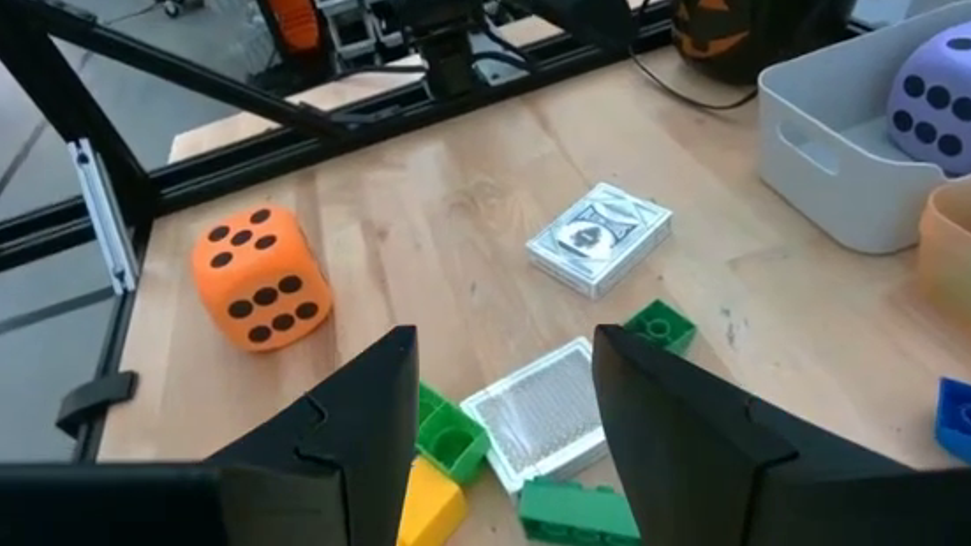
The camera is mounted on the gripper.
Measured at the fingertips, my distance to the white card near (540, 409) is 23.5 centimeters.
